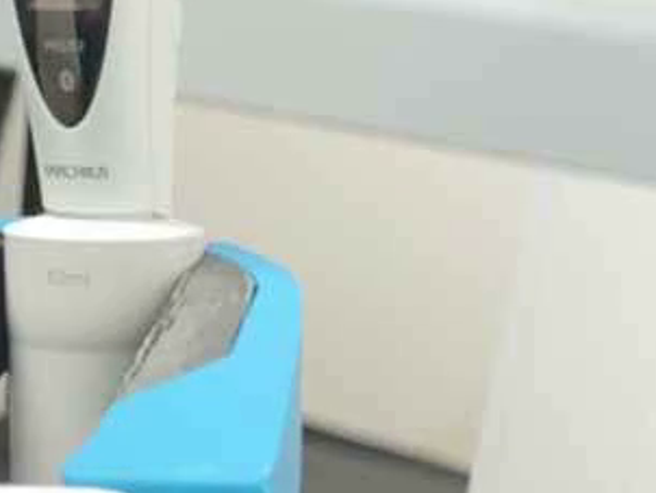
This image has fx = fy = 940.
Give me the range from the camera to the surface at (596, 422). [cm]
42.0
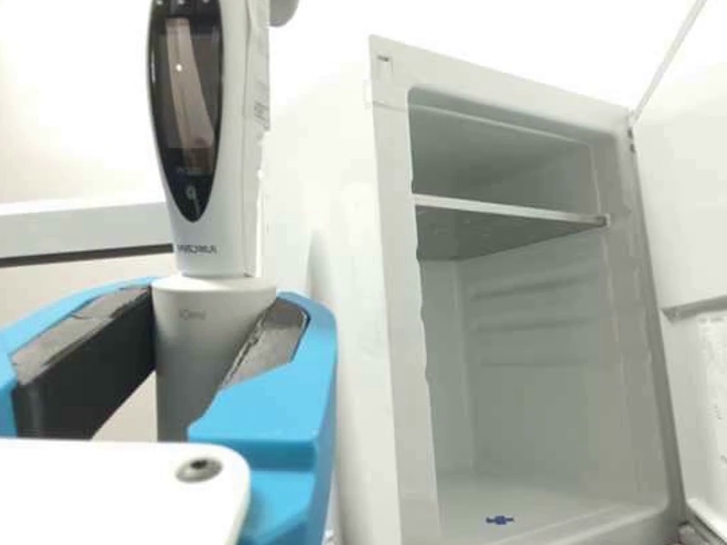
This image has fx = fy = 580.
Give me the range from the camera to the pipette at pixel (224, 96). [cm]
12.1
